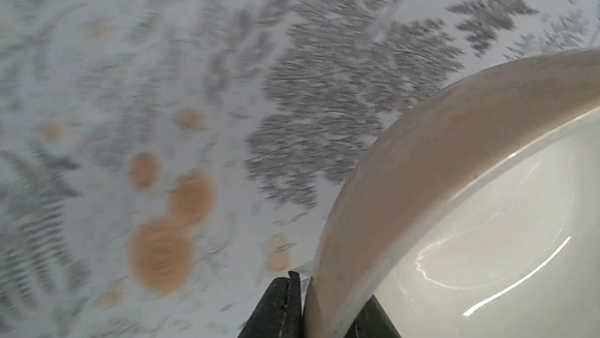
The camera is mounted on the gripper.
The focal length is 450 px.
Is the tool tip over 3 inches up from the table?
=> Yes.
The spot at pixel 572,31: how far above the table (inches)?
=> Approximately 0.0 inches.
